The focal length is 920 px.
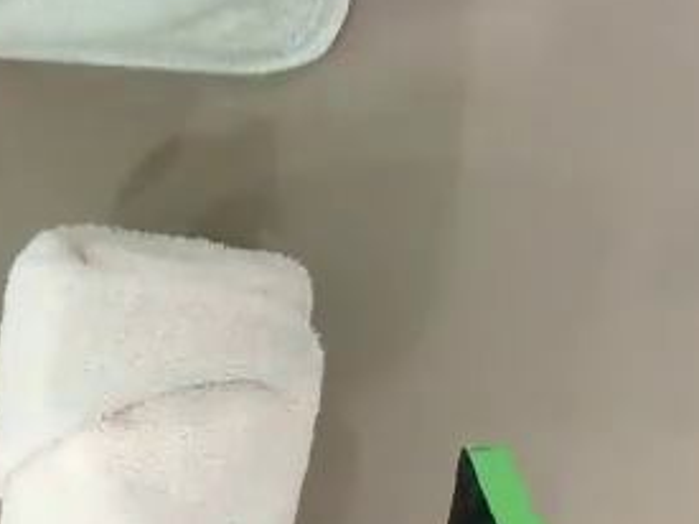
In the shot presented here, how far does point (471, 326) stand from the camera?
0.815ft

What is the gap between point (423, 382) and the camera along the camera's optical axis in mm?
250

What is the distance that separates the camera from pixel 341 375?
250mm

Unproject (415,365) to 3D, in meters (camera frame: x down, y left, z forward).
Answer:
(0.028, -0.018, 0.250)

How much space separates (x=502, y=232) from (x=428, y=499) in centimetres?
7.6

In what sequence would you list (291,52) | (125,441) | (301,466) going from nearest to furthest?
(125,441), (301,466), (291,52)

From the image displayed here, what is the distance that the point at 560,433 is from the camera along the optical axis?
0.250 metres

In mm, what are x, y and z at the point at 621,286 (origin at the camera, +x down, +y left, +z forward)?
(7, -74, 246)

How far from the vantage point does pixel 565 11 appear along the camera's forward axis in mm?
241

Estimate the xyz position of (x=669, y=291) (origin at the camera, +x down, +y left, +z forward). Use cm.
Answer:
(0.8, -8.8, 24.6)

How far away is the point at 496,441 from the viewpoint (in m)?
0.250

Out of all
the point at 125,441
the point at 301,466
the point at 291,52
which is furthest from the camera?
the point at 291,52

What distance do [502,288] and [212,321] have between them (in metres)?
0.092

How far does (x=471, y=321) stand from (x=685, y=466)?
7.6 centimetres

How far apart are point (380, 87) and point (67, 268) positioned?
0.328 feet

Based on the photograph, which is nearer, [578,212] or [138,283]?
[138,283]

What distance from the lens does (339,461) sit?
252 mm

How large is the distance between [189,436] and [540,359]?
4.17 inches

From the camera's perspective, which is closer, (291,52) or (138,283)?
(138,283)

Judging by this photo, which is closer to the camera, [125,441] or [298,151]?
[125,441]

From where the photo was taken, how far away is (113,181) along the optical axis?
24.9cm

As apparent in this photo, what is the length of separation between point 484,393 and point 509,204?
0.167 feet

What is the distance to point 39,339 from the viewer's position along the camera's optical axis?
18.4 centimetres
